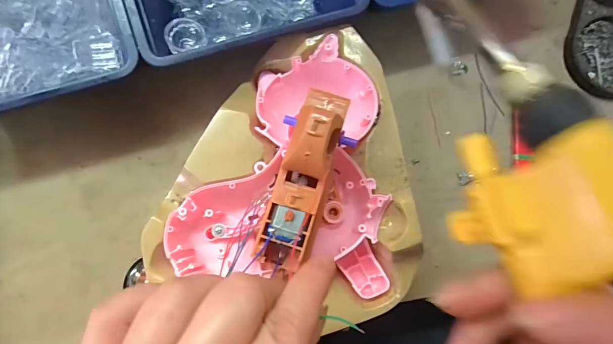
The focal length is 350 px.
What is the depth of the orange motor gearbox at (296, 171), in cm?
17.4
